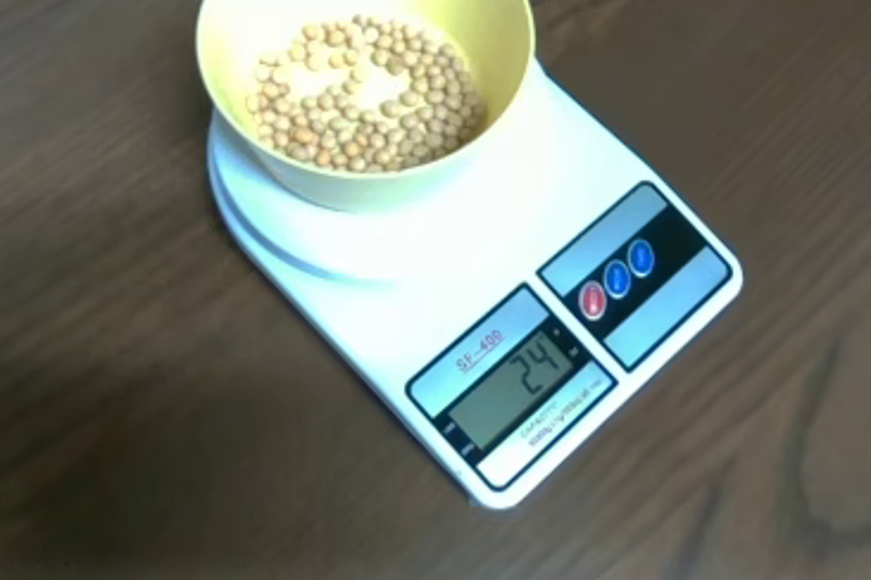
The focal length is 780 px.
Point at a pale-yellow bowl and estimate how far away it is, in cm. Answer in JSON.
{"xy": [486, 22], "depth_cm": 29.4}
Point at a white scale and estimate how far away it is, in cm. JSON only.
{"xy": [508, 298], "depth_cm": 30.9}
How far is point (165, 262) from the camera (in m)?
0.33
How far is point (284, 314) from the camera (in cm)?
32.7
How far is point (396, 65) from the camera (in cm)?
30.7
